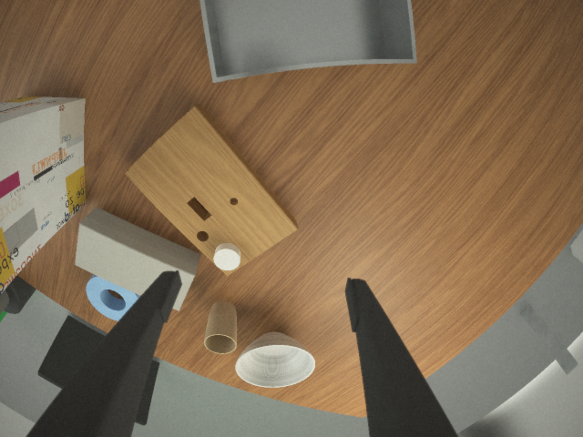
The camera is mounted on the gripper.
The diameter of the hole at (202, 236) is 1.1 centimeters.
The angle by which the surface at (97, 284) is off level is 0 degrees.
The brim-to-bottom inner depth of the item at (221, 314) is 4.7 centimeters.
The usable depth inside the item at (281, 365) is 3.6 centimeters.
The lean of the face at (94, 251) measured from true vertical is 90 degrees.
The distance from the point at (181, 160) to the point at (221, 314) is 16.1 centimeters.
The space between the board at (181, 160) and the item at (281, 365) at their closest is 8.7 centimeters.
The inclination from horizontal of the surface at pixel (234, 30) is 0 degrees.
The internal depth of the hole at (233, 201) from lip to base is 0.6 centimeters.
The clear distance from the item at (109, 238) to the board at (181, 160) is 1.1 centimeters.
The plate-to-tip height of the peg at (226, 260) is 1.0 centimeters.
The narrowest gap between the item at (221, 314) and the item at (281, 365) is 1.9 centimeters.
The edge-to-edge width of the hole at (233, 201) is 0.7 centimeters.
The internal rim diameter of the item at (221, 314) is 3.1 centimeters.
